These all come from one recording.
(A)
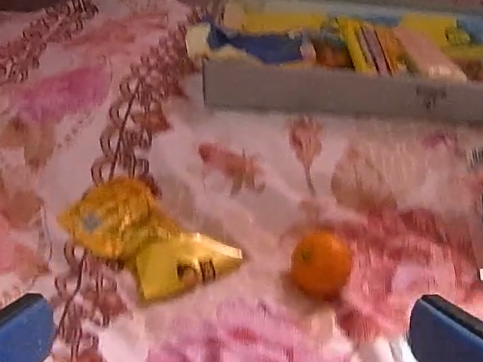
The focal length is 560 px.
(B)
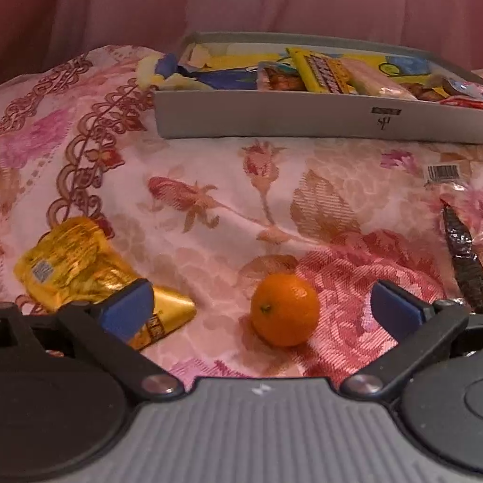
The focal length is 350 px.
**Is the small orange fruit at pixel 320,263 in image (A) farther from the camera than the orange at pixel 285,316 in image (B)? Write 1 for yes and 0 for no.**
1

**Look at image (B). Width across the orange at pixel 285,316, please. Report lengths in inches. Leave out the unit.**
1.5

